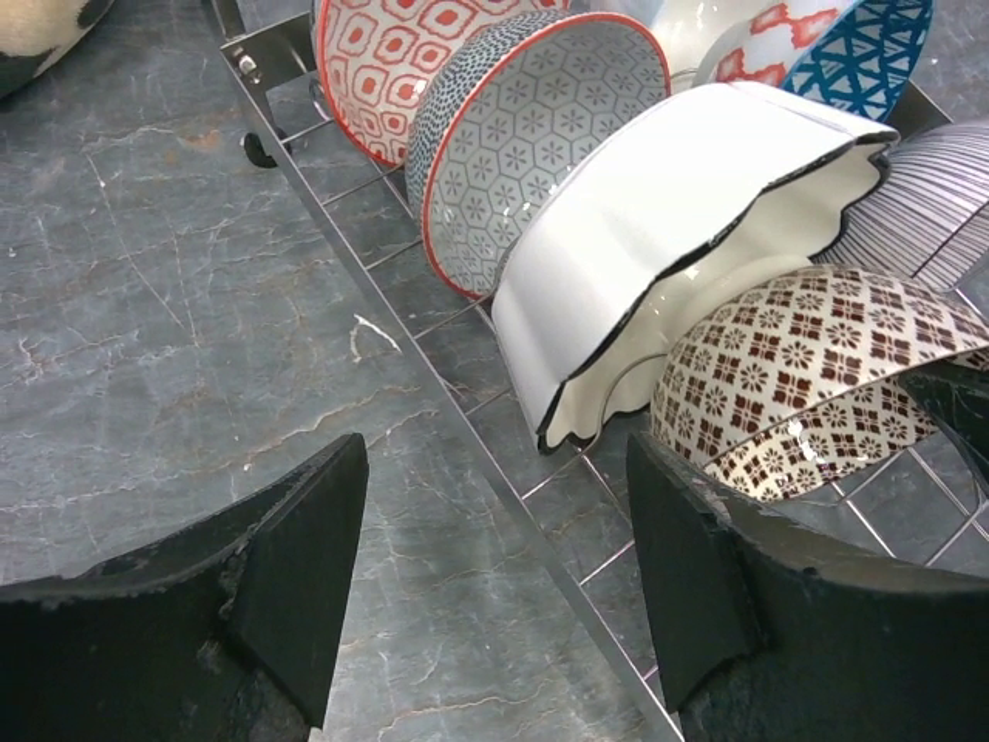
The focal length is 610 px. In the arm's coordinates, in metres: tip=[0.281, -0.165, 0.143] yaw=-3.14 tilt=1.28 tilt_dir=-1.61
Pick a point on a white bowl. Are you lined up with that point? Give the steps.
White bowl: pixel (680, 232)
Spot straight below the gripper: (457, 526)
Gap right in the image ≈ 0.038 m
Gap up in the image ≈ 0.041 m
Image right, in the arm's axes = (cos(yaw), sin(yaw)) = (cos(-3.14), sin(-3.14)) = (-1.000, -0.002)
Image up, in the arm's axes = (-sin(yaw), cos(yaw)) = (0.002, -1.000)
Move = gap right × image right + gap up × image up = 0.038 × (-1.000, -0.002) + 0.041 × (0.002, -1.000) = (-0.038, -0.041) m
New position = tip + move = (0.281, -0.165) + (-0.038, -0.041) = (0.243, -0.206) m
Length of the move = √((-0.038)² + (-0.041)²) = 0.056 m
Lined up (within 0.02 m)? 0.056 ≥ 0.02, so no
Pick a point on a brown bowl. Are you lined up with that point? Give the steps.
Brown bowl: pixel (819, 379)
Spot straight below the gripper: (457, 526)
Gap right in the image ≈ 0.079 m
Gap up in the image ≈ 0.015 m
Image right, in the arm's axes = (cos(yaw), sin(yaw)) = (cos(-3.14), sin(-3.14)) = (-1.000, -0.002)
Image up, in the arm's axes = (-sin(yaw), cos(yaw)) = (0.002, -1.000)
Move = gap right × image right + gap up × image up = 0.079 × (-1.000, -0.002) + 0.015 × (0.002, -1.000) = (-0.079, -0.015) m
New position = tip + move = (0.281, -0.165) + (-0.079, -0.015) = (0.202, -0.180) m
Length of the move = √((-0.079)² + (-0.015)²) = 0.080 m
Lined up (within 0.02 m)? 0.080 ≥ 0.02, so no
